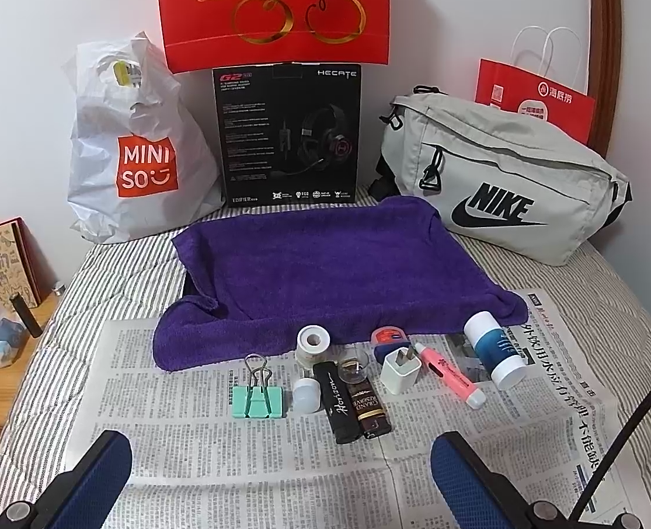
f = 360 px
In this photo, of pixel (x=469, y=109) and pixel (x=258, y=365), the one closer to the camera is pixel (x=258, y=365).
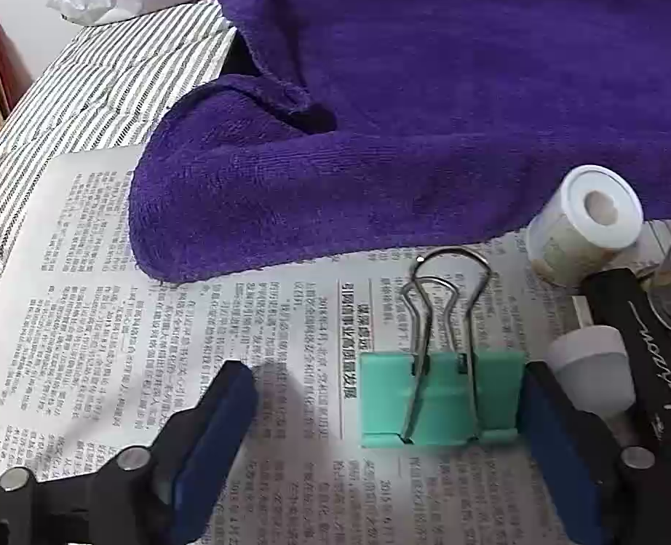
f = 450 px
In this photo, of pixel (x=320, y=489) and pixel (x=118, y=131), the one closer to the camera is pixel (x=320, y=489).
